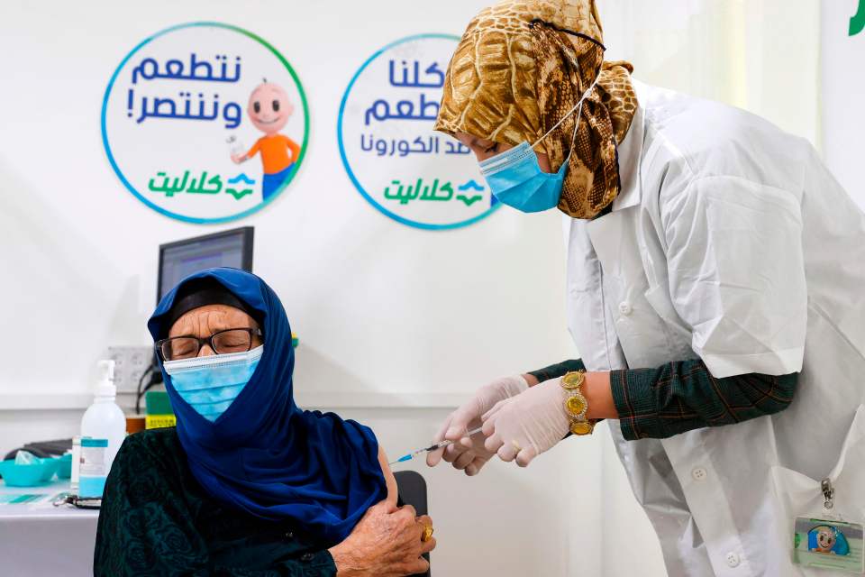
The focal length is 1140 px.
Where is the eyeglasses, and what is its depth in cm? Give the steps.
Pixel: (213, 341)
Edge pixels: (157, 350), (263, 336)
Size in pixels = sqrt((263 - 157)**2 + (350 - 336)**2) = 107 px
Real size ~ 13.8 cm
Depth = focal length * real size / size in pixels = 1140 * 13.8 / 107 = 147.0 cm
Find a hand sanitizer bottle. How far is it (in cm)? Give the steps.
Pixel: (100, 435)
Edge pixels: (91, 498), (113, 361)
Size in pixels = sqrt((113 - 91)**2 + (498 - 361)**2) = 139 px
Real size ~ 20.1 cm
Depth = focal length * real size / size in pixels = 1140 * 20.1 / 139 = 164.8 cm
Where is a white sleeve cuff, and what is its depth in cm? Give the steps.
Pixel: (753, 362)
Edge pixels: (705, 364), (801, 361)
Size in pixels = sqrt((801 - 705)**2 + (364 - 361)**2) = 96 px
Real size ~ 10.6 cm
Depth = focal length * real size / size in pixels = 1140 * 10.6 / 96 = 125.9 cm
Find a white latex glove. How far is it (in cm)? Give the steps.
Pixel: (469, 421)
Edge pixels: (433, 466), (514, 375)
Size in pixels = sqrt((514 - 433)**2 + (466 - 375)**2) = 122 px
Real size ~ 17.1 cm
Depth = focal length * real size / size in pixels = 1140 * 17.1 / 122 = 159.8 cm
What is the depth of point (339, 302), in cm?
220.9
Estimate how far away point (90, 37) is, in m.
2.194
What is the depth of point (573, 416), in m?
1.356
